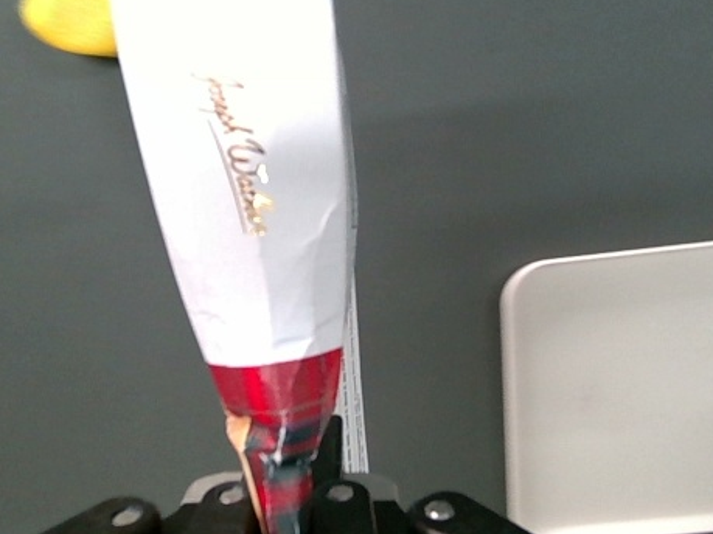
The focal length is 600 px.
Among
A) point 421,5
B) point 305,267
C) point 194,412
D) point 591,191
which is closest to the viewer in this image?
point 305,267

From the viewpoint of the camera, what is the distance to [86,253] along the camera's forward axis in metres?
0.476

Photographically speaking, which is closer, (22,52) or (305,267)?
(305,267)

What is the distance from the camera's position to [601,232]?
0.477 m

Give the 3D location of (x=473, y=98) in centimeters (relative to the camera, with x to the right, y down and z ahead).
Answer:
(8.7, -12.7, 44.9)

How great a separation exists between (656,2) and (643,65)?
4.5cm

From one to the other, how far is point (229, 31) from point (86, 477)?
20.82 inches

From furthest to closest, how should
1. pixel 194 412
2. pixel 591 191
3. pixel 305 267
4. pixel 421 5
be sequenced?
1. pixel 194 412
2. pixel 591 191
3. pixel 421 5
4. pixel 305 267

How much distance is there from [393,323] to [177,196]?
0.393 m

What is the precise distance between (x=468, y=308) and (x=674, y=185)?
18.5cm

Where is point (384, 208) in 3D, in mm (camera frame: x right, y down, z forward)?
(22, -46, 469)

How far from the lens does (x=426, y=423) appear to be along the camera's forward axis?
0.521m

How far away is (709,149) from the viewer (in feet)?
1.511

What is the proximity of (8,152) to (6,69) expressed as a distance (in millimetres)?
63

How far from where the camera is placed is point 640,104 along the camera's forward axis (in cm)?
45.2

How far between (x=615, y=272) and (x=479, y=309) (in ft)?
0.360

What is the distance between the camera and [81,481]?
0.531 m

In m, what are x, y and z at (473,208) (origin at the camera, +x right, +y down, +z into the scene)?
(0.091, -0.046, 0.472)

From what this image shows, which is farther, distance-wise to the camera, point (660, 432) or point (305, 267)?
point (660, 432)

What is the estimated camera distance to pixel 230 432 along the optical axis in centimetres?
12.5

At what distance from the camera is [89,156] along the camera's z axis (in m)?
0.456

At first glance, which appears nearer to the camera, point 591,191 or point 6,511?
point 591,191

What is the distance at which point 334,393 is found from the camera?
12.9cm
